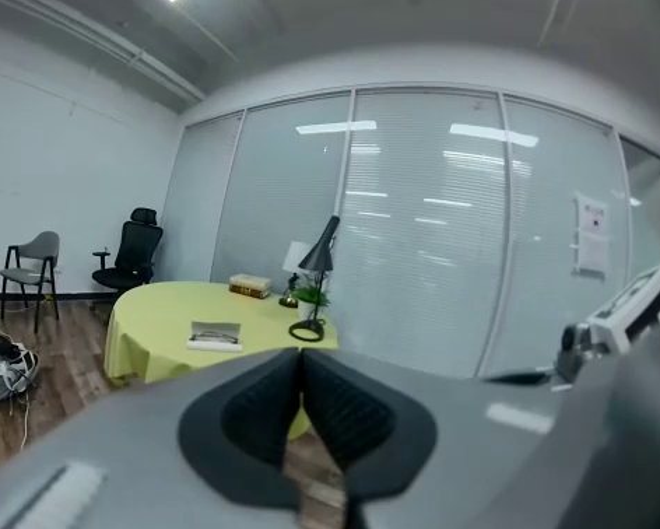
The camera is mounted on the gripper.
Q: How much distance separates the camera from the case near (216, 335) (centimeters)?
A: 58.6 centimeters
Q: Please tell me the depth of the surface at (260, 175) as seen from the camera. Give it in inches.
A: 62.9 inches
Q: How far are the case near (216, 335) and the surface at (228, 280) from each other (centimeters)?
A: 120.3 centimeters
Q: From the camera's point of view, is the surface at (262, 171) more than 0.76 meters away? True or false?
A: true
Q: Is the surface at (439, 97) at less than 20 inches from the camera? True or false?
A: false
